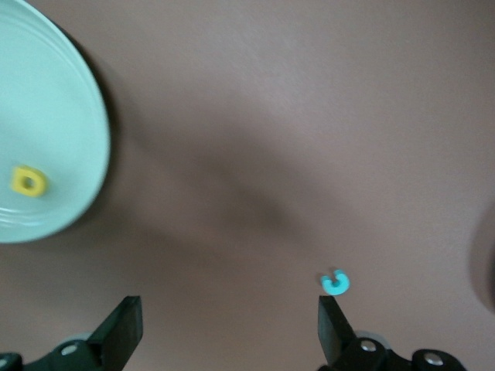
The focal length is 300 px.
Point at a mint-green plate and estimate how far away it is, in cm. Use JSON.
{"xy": [54, 121], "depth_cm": 24.7}
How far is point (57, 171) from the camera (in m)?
0.259
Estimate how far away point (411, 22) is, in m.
0.231
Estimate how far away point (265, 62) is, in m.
0.240
